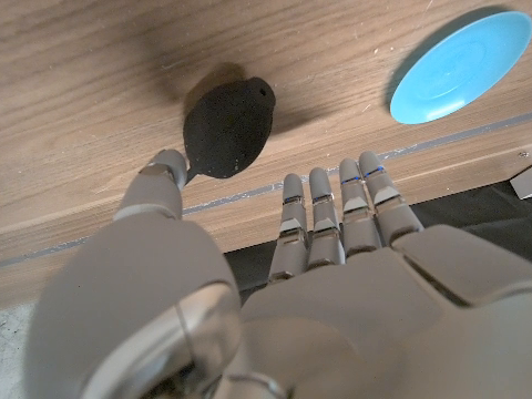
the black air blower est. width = 5.8 cm
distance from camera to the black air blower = 14.6 cm
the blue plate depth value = 19.6 cm
